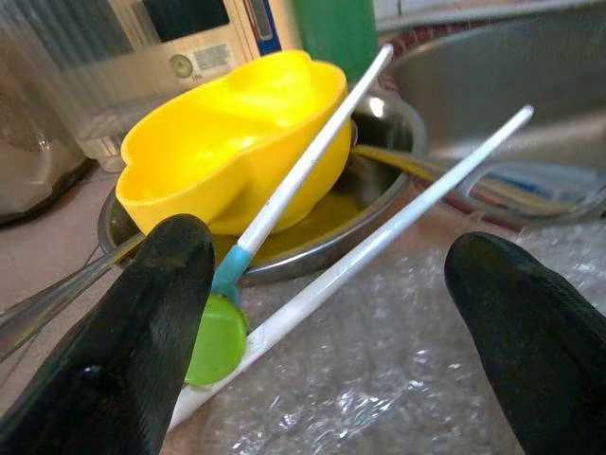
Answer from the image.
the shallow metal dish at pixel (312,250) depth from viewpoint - 13.7cm
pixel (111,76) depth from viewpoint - 26.5cm
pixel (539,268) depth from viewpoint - 7.6cm
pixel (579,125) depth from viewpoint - 42.3cm
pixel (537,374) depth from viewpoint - 6.8cm
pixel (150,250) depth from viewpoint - 8.1cm
